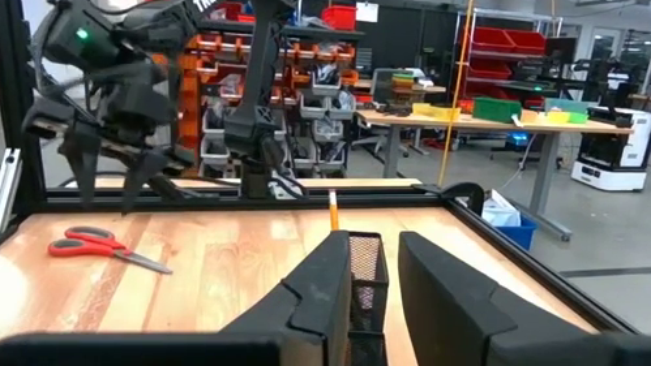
real distance the point at (332, 257) to the point at (295, 246) (meters) = 0.54
range to the point at (544, 249) (meters) = 2.57
the point at (625, 89) observed depth (meters) = 3.94
the point at (295, 246) distance from viewpoint (meters) = 0.62
distance the point at (569, 188) to the point at (625, 89) (meters) = 1.14
excess range of the point at (633, 42) relative to the point at (332, 257) (meters) = 4.62
camera-to-point at (605, 292) distance (meters) = 2.13
the point at (569, 188) depth (from camera) (meters) = 3.82
